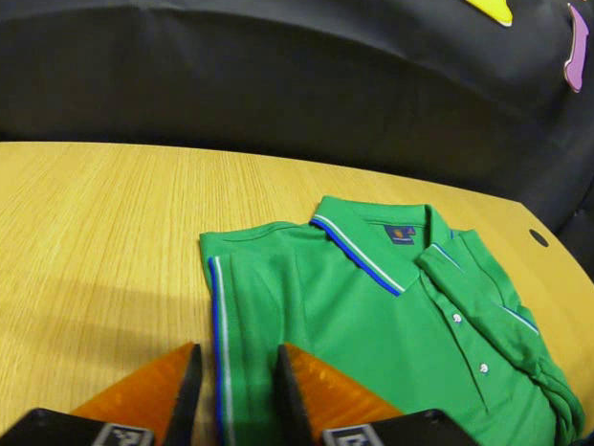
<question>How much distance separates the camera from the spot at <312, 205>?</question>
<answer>about 27.3 centimeters</answer>
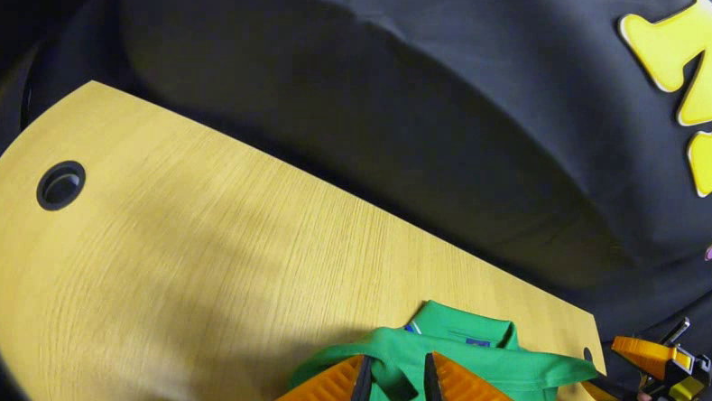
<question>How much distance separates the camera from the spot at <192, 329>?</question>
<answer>about 15.1 centimeters</answer>
